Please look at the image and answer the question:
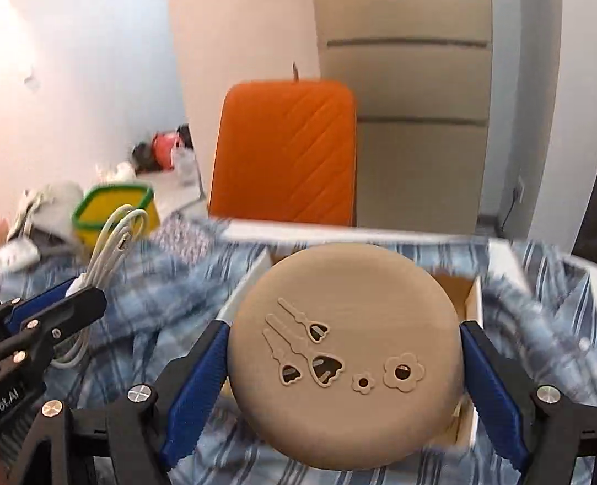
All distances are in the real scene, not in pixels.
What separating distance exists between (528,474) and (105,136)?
323.3cm

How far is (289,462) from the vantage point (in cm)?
23.6

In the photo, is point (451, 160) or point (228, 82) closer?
point (451, 160)

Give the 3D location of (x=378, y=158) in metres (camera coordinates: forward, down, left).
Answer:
(1.048, -0.272, -0.255)

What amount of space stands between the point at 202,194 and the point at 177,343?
2108 mm

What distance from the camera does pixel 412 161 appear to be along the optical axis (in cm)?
101.8

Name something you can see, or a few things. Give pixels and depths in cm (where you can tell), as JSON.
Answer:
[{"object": "white cable", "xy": [109, 247]}, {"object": "tan round disc", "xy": [344, 357], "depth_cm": 9.7}]

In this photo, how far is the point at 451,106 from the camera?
0.87 metres

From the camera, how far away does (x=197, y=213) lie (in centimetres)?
214.6

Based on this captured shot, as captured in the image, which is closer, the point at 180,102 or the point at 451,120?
the point at 451,120

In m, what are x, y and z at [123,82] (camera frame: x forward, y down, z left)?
(2.541, -1.416, 1.642)

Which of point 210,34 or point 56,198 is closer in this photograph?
point 56,198

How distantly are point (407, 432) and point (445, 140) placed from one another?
102.5 cm

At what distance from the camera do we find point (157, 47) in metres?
2.70

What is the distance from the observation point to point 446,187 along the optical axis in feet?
3.39

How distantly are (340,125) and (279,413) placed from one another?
57.0cm

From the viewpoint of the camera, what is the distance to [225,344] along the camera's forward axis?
0.353 ft

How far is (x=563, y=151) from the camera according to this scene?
0.87 meters
